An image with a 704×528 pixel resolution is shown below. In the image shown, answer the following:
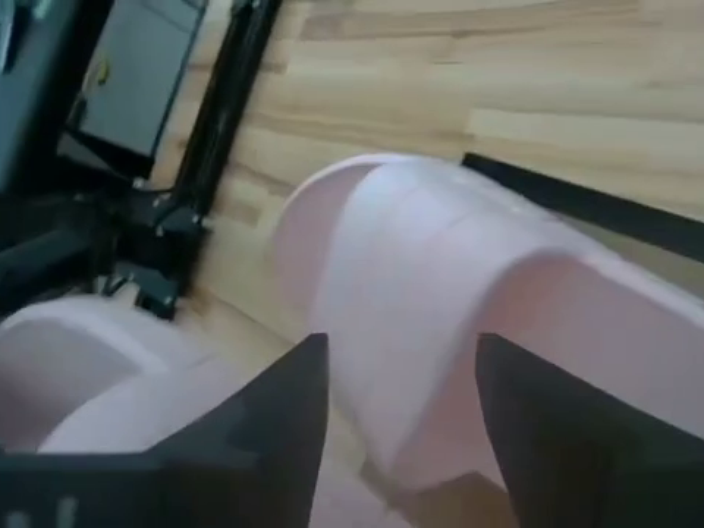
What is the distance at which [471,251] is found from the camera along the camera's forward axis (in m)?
0.142

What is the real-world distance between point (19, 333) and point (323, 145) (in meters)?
0.391

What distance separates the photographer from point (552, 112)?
355 millimetres

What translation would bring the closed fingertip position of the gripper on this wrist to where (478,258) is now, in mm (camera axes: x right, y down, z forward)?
(23, -21, 31)

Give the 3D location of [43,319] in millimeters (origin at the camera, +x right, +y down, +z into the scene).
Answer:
(-98, 18, 155)

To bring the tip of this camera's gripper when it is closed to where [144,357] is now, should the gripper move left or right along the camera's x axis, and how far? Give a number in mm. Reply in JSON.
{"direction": "left", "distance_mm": 77}

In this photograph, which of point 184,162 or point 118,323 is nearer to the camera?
point 118,323

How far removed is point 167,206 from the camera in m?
0.623

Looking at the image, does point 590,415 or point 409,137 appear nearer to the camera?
point 590,415

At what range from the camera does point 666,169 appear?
0.977 ft

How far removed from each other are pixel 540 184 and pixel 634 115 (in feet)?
0.244

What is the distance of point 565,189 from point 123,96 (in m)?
3.159

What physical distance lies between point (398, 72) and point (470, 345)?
385mm

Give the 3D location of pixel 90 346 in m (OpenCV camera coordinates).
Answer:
(-0.081, 0.026, 0.150)

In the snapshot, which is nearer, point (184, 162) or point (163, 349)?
point (163, 349)

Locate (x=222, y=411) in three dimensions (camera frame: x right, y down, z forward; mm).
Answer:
(-18, 21, 69)

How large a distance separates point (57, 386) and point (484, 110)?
1.162ft

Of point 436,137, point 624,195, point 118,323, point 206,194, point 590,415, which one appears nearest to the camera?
point 590,415

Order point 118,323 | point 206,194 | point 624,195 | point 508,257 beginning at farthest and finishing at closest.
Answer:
1. point 206,194
2. point 624,195
3. point 118,323
4. point 508,257

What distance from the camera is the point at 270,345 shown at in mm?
497

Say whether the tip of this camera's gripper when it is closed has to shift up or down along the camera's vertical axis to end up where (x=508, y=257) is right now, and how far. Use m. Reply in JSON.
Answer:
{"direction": "up", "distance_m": 0.021}

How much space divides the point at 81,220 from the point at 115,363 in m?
0.442

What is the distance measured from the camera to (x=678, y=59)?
306 millimetres

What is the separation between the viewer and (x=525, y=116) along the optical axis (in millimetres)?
368

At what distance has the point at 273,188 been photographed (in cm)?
54.8

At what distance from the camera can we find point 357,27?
514mm

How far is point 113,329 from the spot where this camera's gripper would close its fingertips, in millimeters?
100
